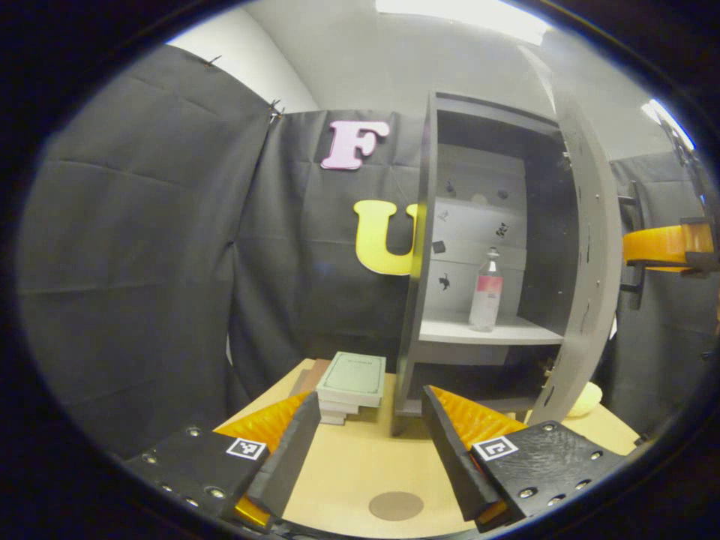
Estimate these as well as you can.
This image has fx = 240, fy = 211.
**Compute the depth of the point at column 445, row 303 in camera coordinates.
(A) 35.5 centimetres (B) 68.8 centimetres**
(B)

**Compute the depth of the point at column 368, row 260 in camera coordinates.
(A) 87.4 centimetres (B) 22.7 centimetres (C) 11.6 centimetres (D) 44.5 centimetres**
(A)

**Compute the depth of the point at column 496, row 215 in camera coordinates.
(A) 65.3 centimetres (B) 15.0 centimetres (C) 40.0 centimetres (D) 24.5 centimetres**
(A)

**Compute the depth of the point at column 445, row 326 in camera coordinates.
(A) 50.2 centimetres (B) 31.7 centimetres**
(A)

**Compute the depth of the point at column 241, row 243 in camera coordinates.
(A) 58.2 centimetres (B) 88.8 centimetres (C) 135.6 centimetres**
(B)

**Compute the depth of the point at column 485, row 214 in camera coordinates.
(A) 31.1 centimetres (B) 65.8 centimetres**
(B)

